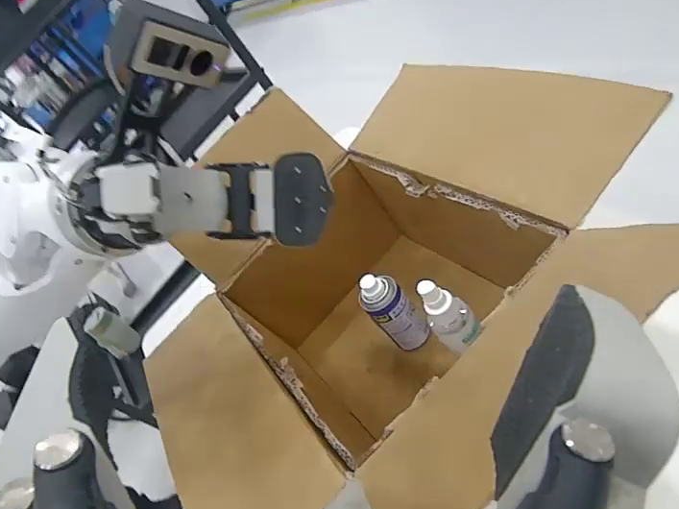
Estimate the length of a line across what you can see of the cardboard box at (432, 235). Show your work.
Actual size: about 46.8 cm
Edges: (184, 505), (577, 78)
Apparent size = sqrt((577 - 184)^2 + (505 - 78)^2) = 580 px
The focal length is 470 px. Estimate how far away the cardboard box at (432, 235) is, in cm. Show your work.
Distance = focal length * actual size / apparent size = 470 * 46.8 / 580 = 37.9 cm
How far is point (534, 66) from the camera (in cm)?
165.7
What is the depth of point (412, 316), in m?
0.502
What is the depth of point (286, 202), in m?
0.294
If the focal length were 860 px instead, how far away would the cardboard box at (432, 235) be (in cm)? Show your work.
Distance = focal length * actual size / apparent size = 860 * 46.8 / 580 = 69.4 cm
